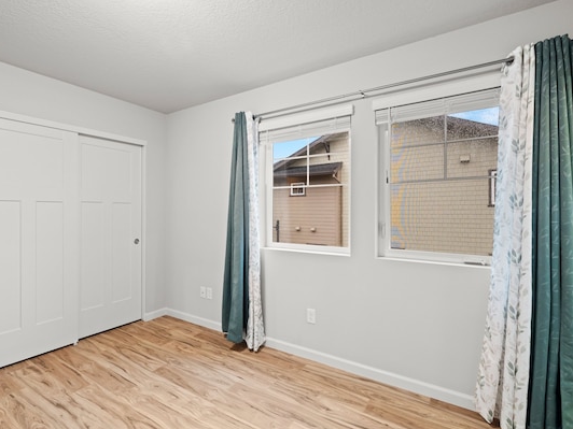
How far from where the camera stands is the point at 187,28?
2.01 metres

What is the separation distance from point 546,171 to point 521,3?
3.14 ft

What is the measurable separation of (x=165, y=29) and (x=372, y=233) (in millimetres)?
1956

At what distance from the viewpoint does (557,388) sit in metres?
1.72

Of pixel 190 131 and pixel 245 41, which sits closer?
pixel 245 41

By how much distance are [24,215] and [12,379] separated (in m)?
1.24

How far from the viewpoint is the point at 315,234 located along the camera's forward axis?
2.79m

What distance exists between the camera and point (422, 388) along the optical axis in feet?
7.24

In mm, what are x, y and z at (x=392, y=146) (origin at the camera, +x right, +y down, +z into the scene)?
(767, -493, 2397)

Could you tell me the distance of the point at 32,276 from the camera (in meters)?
2.57

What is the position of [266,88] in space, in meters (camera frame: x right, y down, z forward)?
(-0.19, -1.15, 2.95)

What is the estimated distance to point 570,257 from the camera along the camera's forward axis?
1.67 metres

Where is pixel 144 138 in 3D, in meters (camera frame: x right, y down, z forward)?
(-1.58, -0.85, 3.50)

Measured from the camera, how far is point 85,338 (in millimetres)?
2976

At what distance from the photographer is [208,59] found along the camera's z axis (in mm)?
2437

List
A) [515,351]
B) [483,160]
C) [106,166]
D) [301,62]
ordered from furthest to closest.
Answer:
[106,166], [301,62], [483,160], [515,351]

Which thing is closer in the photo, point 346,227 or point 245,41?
point 245,41

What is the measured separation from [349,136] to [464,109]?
761 mm

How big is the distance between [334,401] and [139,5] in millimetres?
2672

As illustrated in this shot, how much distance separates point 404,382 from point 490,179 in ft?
4.85

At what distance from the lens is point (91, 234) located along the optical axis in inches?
119

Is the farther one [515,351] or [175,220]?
[175,220]

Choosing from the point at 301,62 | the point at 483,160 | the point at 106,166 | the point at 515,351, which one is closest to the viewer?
the point at 515,351
